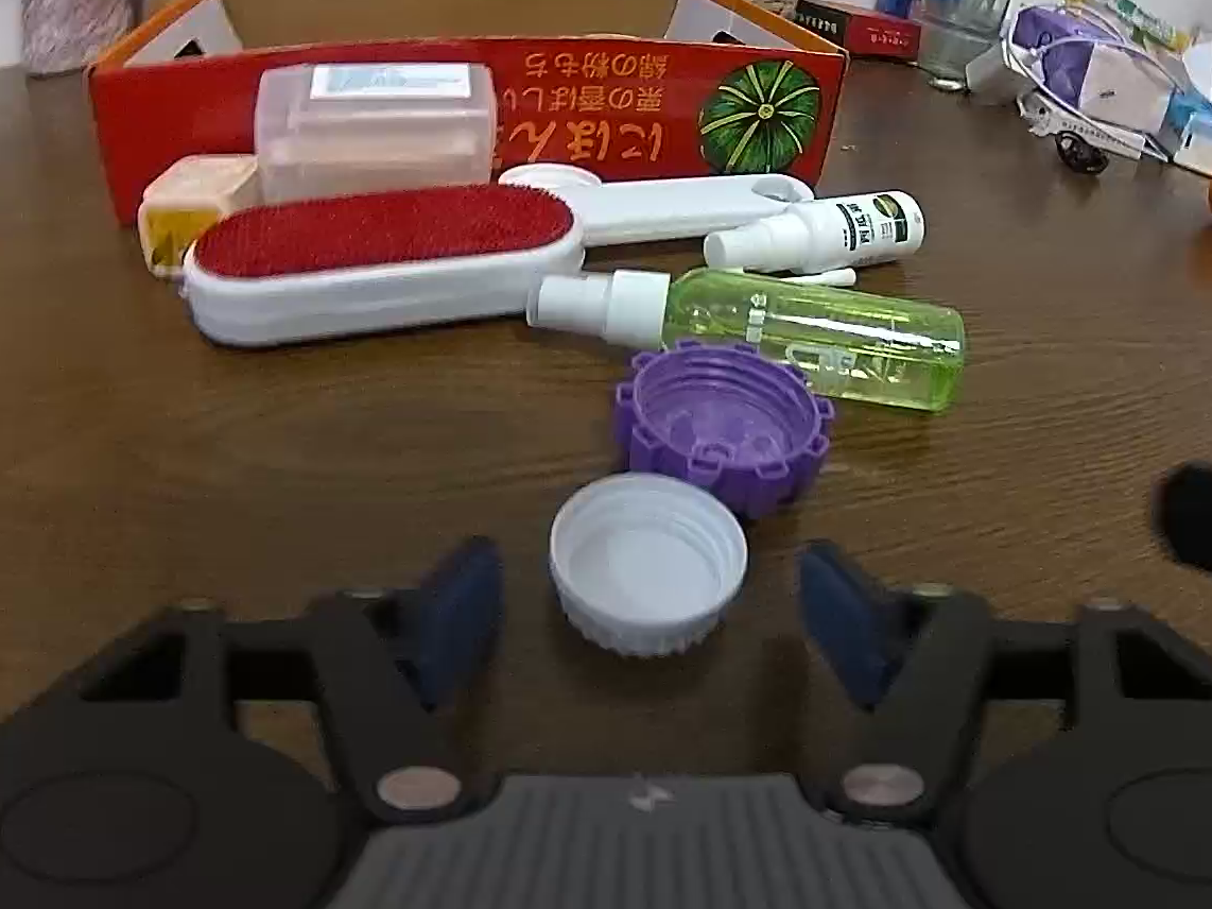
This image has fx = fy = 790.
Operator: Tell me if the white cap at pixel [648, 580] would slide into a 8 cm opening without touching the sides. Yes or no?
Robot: yes
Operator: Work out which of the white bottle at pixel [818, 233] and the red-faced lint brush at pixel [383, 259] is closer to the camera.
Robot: The red-faced lint brush is closer to the camera.
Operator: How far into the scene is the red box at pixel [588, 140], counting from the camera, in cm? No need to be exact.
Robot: 32 cm.
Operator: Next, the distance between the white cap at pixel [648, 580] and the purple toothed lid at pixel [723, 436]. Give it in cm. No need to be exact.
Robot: Close to 5 cm.
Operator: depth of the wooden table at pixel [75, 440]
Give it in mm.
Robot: Around 181 mm.
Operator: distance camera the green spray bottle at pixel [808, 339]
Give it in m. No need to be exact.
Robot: Roughly 0.22 m.
